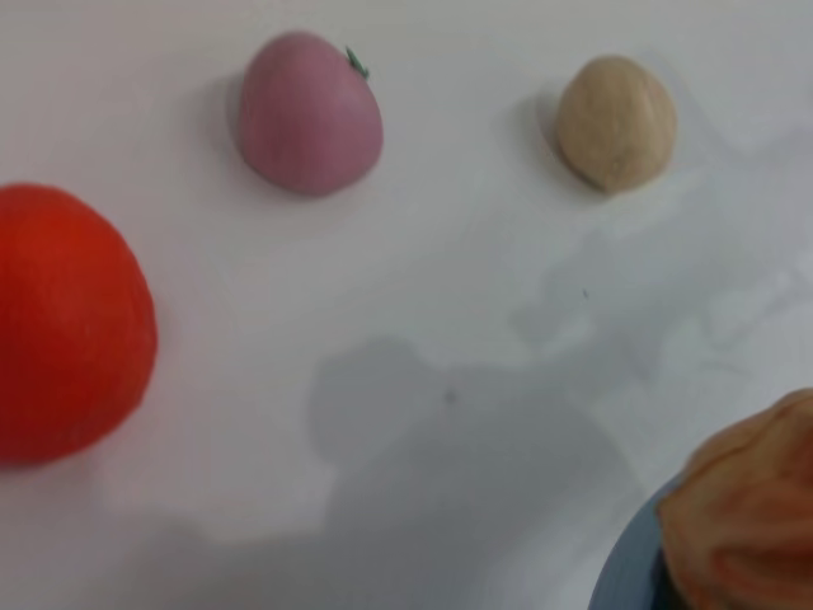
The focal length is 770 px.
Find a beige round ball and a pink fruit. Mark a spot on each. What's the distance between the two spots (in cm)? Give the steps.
Beige round ball: at (616, 121), depth: about 36.7 cm
Pink fruit: at (311, 130), depth: about 29.8 cm
Gap in the image plane: about 13.7 cm
Depth gap = 36.7 - 29.8 = 6.9 cm
Distance = sqrt(gap in the image plane^2 + depth gap^2) = sqrt(13.7^2 + 6.9^2) = 15.3 cm
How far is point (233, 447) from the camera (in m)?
0.279
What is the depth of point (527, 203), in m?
0.378
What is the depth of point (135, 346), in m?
0.241
